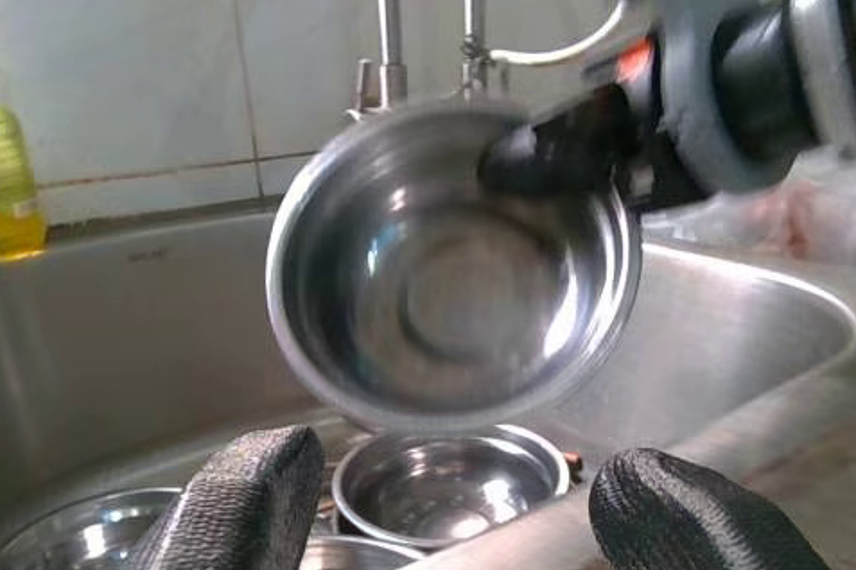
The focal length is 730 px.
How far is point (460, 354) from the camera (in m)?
0.290
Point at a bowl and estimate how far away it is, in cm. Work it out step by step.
Pixel: (436, 303)
Edge pixels: (311, 162), (575, 386)
Size in the image = sqrt((575 - 311)^2 + (386 - 162)^2) = 346 px
True size ≈ 12.8 cm
Depth = focal length * true size / size in the image = 730 * 12.8 / 346 = 27.0 cm
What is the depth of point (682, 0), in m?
0.207
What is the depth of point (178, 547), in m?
0.067
